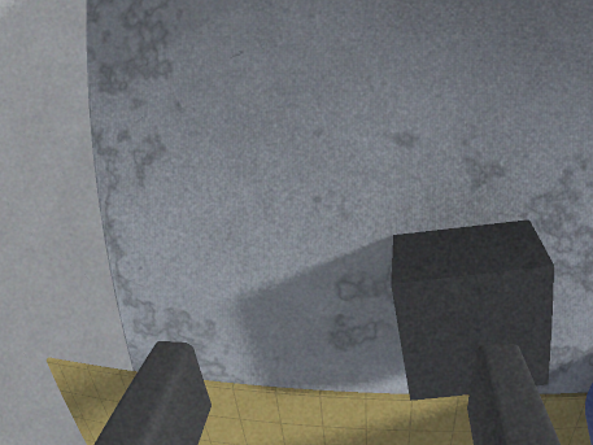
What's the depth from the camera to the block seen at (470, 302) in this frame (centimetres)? Roughly 10.7 centimetres.
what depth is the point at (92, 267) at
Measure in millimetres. I'd say 1046 millimetres.
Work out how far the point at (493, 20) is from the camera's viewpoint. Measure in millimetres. About 104 millimetres.
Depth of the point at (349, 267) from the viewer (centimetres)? I'd say 13.9 centimetres.
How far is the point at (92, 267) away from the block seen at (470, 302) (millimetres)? approx 1068 millimetres
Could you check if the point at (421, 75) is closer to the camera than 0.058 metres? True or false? false
